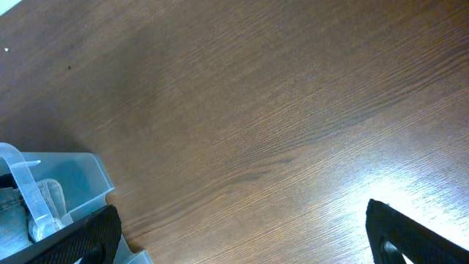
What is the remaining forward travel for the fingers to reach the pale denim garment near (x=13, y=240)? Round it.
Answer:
About 10 centimeters.
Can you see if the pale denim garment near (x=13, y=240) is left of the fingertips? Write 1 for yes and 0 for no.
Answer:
1
